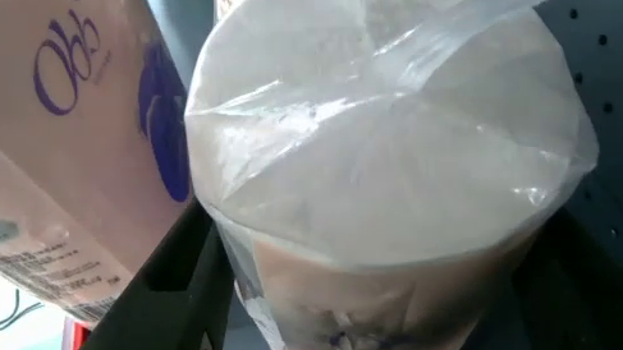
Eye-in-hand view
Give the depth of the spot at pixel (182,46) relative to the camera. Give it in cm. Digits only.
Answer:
39.0
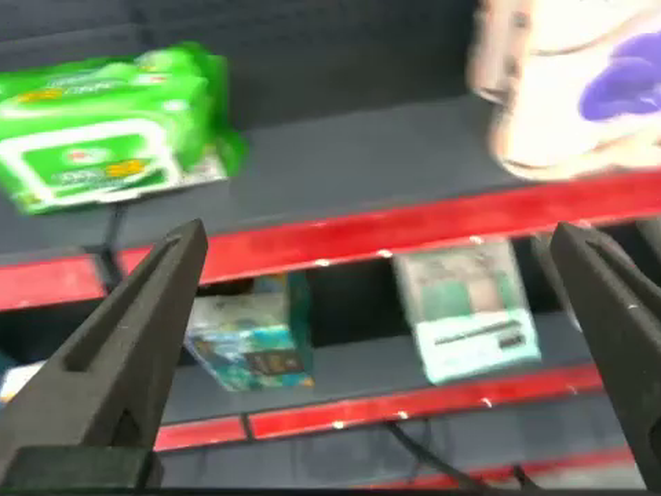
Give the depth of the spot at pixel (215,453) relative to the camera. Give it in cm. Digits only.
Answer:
93.5
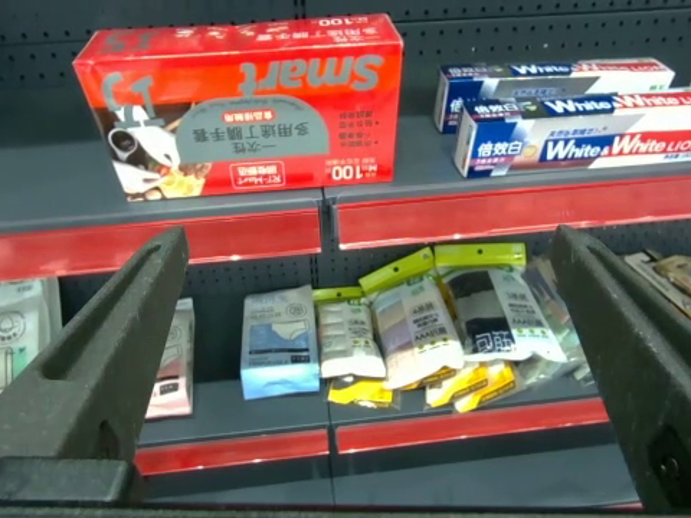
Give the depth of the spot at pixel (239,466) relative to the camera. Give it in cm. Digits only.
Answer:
75.1
